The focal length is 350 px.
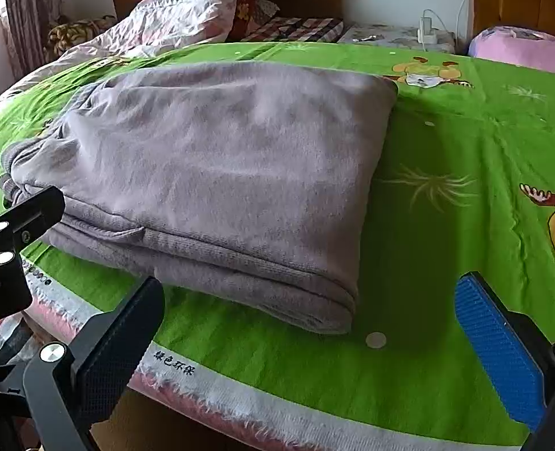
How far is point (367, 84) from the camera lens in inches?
11.34

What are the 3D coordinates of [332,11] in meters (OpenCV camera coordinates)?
(0.246, -0.999, 1.440)

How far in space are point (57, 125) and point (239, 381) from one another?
10.68 inches

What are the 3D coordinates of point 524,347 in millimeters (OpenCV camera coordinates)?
(57, 31, 66)

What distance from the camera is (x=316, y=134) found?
22.1cm

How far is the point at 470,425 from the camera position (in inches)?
4.86

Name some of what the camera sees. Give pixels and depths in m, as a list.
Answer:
- sheet [480,202]: 0.220 m
- nightstand [395,34]: 1.283 m
- pants [223,168]: 0.200 m

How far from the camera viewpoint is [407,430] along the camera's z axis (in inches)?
5.08

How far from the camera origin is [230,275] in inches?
6.34

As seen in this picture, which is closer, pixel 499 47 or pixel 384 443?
pixel 384 443

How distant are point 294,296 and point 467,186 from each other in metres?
0.167

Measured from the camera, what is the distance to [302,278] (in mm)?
150

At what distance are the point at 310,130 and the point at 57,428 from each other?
0.696ft

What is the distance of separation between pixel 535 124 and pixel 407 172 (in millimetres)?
193

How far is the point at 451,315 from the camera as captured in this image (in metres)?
0.165

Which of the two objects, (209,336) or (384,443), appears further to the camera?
(209,336)

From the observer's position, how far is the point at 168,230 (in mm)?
167

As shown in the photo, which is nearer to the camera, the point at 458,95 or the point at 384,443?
the point at 384,443
